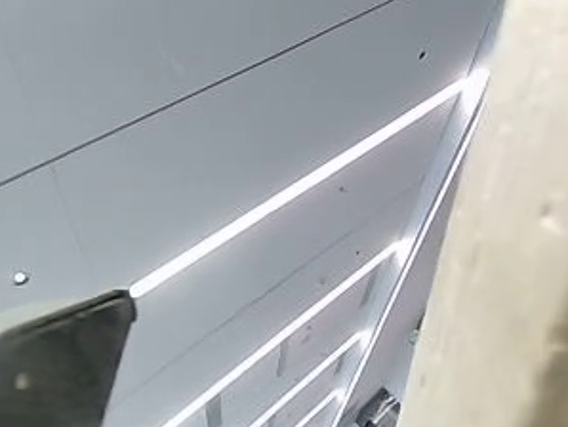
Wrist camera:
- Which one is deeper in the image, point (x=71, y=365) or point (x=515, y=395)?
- Point (x=71, y=365)
